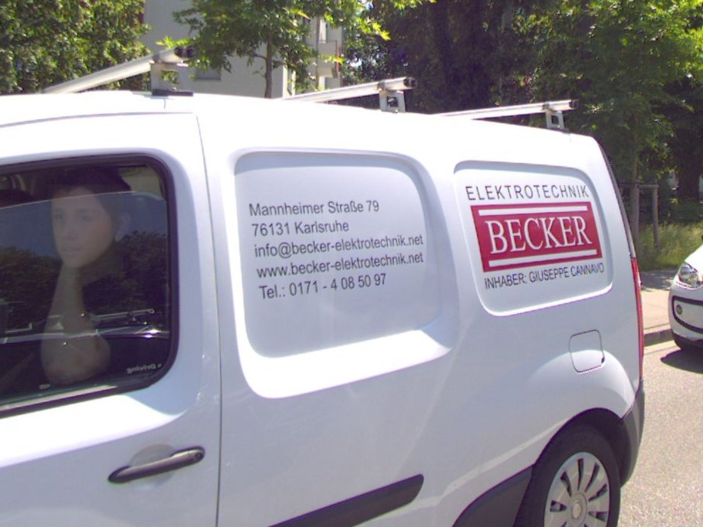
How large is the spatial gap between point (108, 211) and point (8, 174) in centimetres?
28

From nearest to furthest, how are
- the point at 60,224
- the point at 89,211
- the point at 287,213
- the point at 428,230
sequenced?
the point at 60,224
the point at 89,211
the point at 287,213
the point at 428,230

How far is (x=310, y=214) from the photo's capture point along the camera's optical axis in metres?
2.19

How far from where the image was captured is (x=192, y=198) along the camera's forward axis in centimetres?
194

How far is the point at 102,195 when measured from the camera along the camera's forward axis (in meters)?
1.82

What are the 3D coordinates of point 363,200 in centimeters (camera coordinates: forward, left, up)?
(237, -4, 19)

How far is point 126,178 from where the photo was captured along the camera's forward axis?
2095mm

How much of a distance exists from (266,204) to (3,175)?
683mm

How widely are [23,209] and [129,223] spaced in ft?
1.21

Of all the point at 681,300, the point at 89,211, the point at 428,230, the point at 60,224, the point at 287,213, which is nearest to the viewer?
the point at 60,224

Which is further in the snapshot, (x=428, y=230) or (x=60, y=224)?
(x=428, y=230)

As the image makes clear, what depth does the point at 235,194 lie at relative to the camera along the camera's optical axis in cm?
199

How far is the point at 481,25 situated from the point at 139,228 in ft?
46.5

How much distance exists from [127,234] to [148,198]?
0.37 ft

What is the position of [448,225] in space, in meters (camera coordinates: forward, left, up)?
(2.51, -0.32, 0.12)

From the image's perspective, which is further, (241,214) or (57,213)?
(241,214)

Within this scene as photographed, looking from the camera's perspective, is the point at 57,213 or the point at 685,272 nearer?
the point at 57,213

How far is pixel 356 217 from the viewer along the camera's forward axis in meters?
2.25

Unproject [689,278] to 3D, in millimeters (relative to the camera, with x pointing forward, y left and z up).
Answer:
(7036, -3097, -115)

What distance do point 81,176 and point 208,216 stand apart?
389mm

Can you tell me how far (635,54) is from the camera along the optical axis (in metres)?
13.2

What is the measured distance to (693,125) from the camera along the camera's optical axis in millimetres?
23947

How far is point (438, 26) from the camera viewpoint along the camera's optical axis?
15.8 metres
